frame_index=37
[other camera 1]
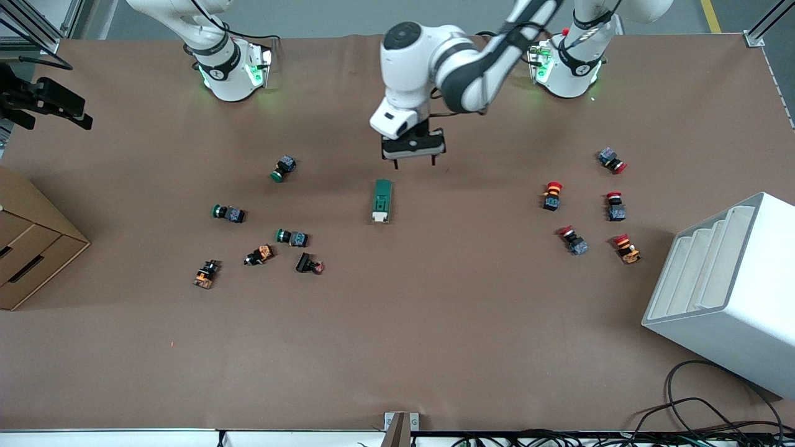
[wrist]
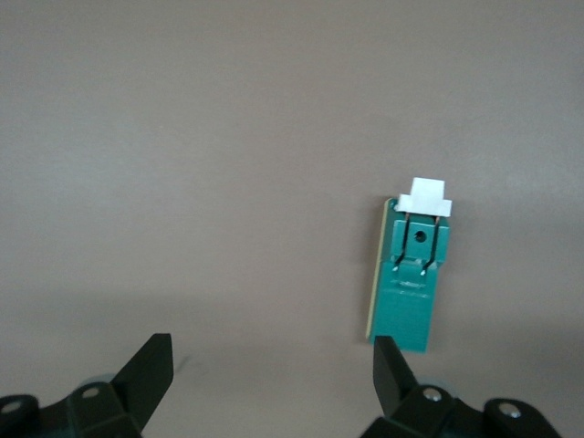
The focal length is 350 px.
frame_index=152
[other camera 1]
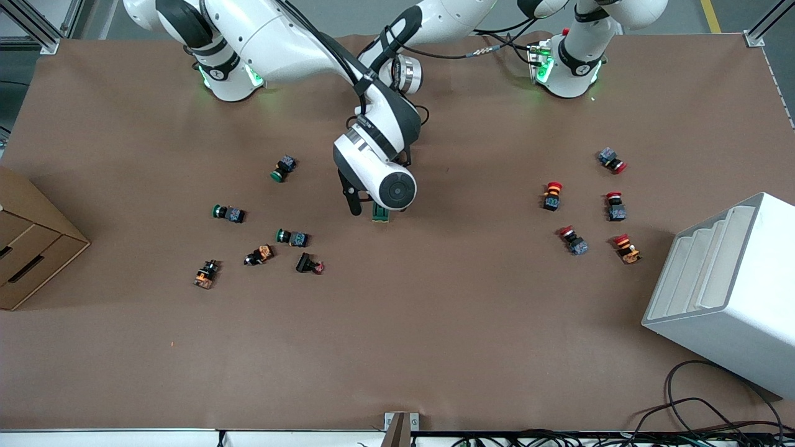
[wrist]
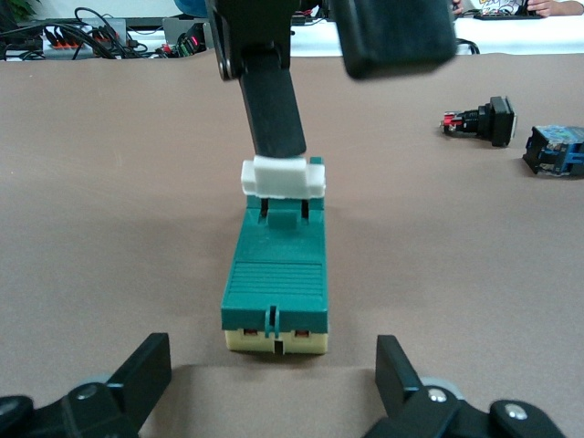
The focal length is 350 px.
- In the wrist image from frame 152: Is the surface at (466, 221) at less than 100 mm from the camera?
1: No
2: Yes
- 1
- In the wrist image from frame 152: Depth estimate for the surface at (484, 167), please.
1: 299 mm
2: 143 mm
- 1
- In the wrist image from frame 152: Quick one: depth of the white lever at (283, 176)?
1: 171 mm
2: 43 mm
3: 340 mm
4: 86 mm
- 1
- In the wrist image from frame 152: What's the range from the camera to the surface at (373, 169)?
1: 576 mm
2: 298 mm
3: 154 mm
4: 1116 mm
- 2
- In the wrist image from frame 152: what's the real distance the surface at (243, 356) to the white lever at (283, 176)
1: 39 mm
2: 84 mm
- 2
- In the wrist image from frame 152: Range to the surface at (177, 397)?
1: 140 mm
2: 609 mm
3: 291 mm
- 1
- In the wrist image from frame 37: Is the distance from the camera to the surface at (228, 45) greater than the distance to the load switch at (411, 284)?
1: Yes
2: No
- 1
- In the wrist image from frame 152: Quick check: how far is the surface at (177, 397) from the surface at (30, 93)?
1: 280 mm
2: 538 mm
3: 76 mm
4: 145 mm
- 2
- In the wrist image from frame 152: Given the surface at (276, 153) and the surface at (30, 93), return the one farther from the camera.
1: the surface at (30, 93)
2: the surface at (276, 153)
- 1
